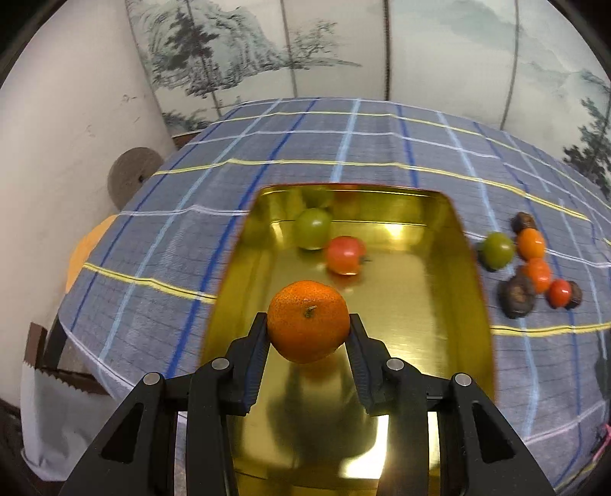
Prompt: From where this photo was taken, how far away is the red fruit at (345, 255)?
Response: I'd estimate 18.2cm.

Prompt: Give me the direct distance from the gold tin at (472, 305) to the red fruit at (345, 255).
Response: It's about 10.7cm.

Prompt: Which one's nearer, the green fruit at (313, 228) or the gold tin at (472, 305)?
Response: The nearer one is the gold tin.

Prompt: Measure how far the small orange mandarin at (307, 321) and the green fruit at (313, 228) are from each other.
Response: Roughly 11.2cm in a straight line.

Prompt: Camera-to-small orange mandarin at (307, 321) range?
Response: The camera is 9.7cm from the small orange mandarin at (307, 321).

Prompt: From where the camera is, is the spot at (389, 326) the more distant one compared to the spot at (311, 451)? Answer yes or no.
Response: Yes.

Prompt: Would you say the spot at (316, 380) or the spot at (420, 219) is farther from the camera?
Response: My answer is the spot at (420, 219).

